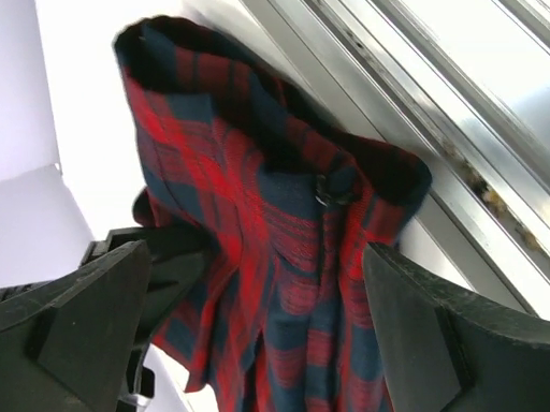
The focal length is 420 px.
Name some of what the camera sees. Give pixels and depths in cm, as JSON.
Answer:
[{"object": "skirt", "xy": [248, 187], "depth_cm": 18.8}]

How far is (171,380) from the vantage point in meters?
0.815

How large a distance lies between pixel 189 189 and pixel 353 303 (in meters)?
0.135

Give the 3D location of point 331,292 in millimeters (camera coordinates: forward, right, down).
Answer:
(208, 28, 43)

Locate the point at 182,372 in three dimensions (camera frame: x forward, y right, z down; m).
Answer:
(0.715, -0.159, 0.285)

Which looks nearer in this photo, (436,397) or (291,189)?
(436,397)

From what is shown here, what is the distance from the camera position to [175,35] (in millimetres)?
237

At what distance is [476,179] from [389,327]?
2.85 inches

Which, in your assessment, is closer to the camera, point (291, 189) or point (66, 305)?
point (66, 305)

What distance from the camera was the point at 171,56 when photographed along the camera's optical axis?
21.7cm

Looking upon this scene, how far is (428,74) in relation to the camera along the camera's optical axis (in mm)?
157

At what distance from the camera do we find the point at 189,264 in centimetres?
31.9

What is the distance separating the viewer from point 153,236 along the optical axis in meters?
0.332

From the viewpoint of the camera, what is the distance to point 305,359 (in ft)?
0.815

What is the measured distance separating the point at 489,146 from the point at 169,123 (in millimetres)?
151

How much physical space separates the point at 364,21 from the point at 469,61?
4.8cm

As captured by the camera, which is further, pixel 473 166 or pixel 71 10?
pixel 71 10

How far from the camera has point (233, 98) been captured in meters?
0.206
